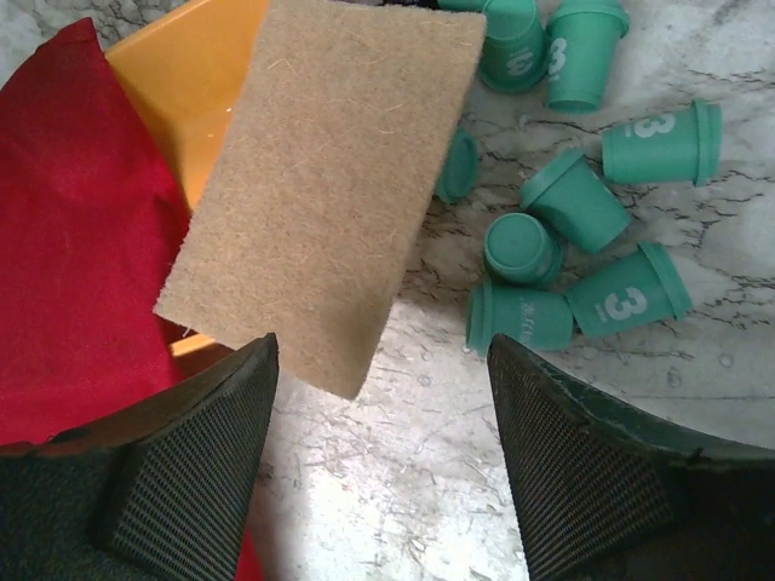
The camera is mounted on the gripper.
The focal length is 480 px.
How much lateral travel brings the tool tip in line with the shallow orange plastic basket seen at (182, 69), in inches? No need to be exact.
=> 4 inches left
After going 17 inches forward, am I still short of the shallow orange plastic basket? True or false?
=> False
